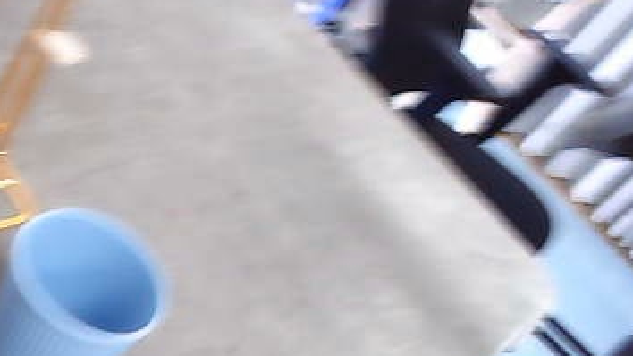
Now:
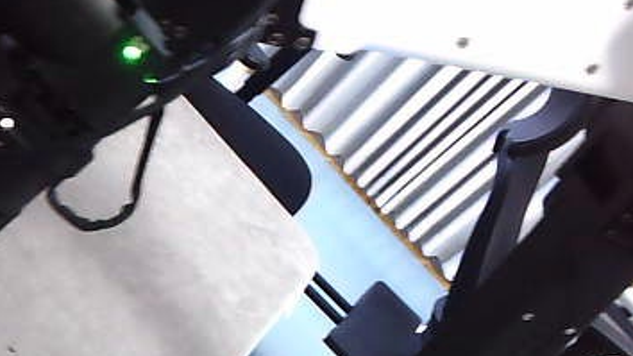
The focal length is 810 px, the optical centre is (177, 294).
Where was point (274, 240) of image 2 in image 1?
[504, 270]
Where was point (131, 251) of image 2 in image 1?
[348, 270]
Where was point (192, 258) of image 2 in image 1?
[412, 281]
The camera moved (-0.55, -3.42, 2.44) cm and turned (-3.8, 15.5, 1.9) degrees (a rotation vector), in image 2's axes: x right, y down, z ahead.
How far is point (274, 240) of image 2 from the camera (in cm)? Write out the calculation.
In image 1: (504, 270)
Lens distortion: small
With the camera's turn undone = (504, 270) rotated by (3.8, -15.5, -1.9) degrees = (268, 212)
Shift in y = 212 − 240 = -28 px
Pixels from centre = 212 − 294 = -82 px
Depth = (focal length × move down − pixels from centre × move ahead) / shift = (810 × (-3.42) − (-82) × 2.44) / (-28) = (-2770.2 − (-200.08)) / (-28) = -2570.12 / (-28) = 91.8 cm
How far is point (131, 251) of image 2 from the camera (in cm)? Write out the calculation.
In image 1: (348, 270)
Lens distortion: small
With the camera's turn undone = (348, 270) rotated by (3.8, -15.5, -1.9) degrees = (125, 215)
Shift in y = 215 − 251 = -36 px
Pixels from centre = 215 − 294 = -79 px
Depth = (focal length × move down − pixels from centre × move ahead) / shift = (810 × (-3.42) − (-79) × 2.44) / (-36) = (-2770.2 − (-192.76)) / (-36) = -2577.44 / (-36) = 71.6 cm
